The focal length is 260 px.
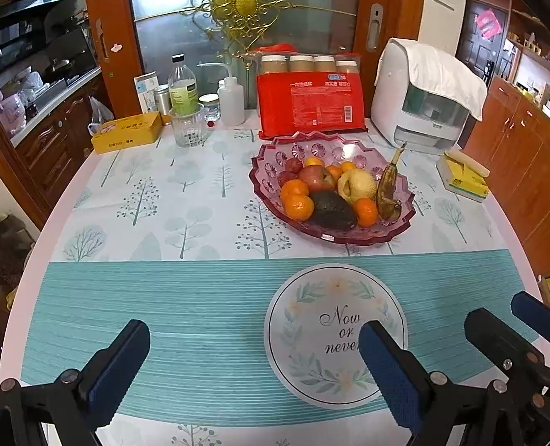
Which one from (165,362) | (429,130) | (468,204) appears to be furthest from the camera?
(429,130)

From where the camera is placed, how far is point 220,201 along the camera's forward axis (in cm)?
44.3

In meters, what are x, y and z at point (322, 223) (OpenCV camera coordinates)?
(0.071, 0.000, 0.378)

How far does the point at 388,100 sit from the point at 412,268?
1.433 ft

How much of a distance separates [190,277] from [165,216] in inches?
5.24

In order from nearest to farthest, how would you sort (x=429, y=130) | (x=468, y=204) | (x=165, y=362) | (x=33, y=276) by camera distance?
(x=165, y=362), (x=33, y=276), (x=468, y=204), (x=429, y=130)

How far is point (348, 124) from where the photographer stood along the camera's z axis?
1.979ft

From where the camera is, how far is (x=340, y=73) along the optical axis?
532 millimetres

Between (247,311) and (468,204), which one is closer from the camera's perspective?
(247,311)

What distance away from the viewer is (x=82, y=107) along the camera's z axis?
127.0 centimetres

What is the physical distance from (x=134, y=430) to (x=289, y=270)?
306mm

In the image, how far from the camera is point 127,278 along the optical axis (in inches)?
13.03

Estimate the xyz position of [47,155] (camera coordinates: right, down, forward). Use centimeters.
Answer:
(-126.6, -44.0, 98.0)

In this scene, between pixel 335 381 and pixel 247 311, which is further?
pixel 247 311

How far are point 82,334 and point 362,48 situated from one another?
90.8cm

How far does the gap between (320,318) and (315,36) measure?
0.714m

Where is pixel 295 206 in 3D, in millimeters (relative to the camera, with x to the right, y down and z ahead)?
(29, -23, 354)

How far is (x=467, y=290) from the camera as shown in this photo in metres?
0.352

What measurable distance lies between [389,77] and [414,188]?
0.939 feet

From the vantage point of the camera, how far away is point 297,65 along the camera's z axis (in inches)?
19.94

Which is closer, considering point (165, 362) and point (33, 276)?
point (165, 362)

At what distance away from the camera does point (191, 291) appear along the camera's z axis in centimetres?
32.9

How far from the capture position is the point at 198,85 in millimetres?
615
